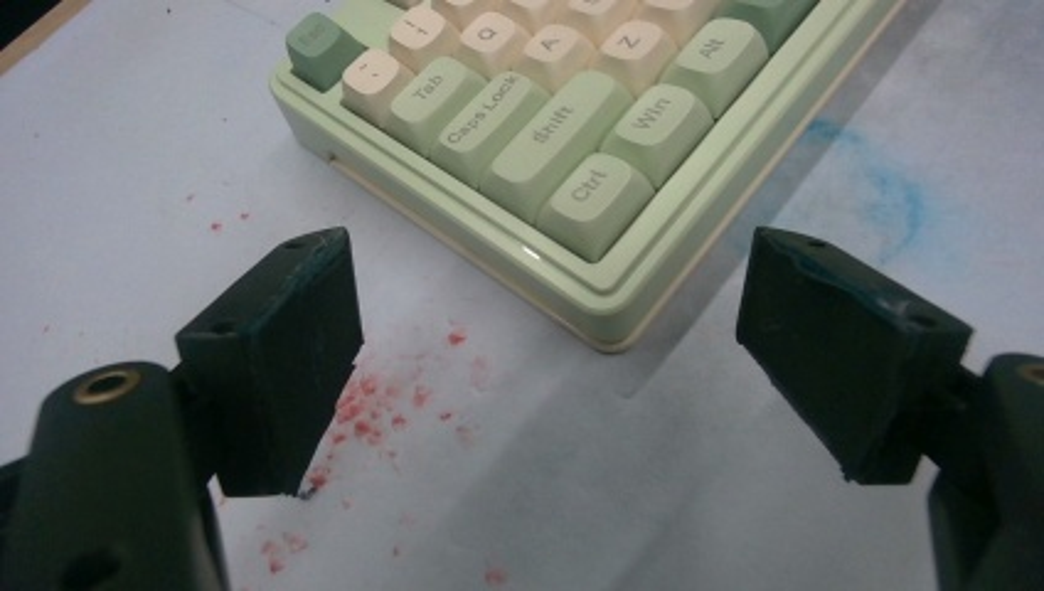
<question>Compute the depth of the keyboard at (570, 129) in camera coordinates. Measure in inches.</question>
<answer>5 in</answer>
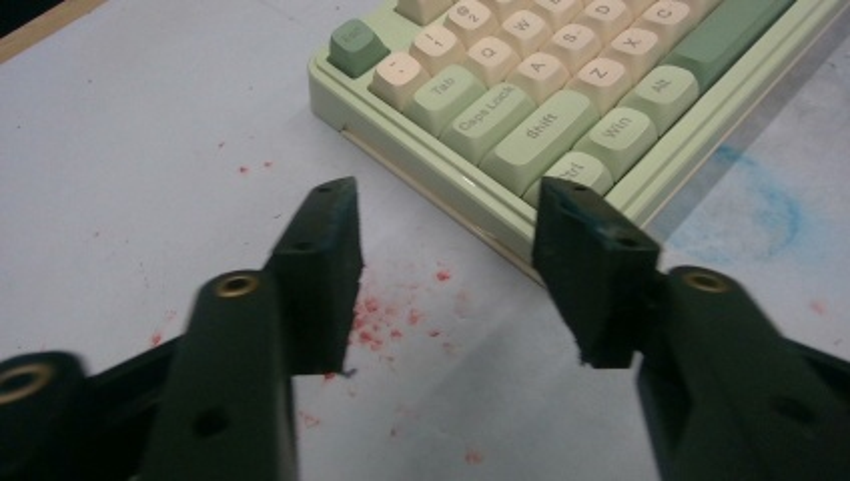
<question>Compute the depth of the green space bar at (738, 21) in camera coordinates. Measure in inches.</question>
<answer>6 in</answer>
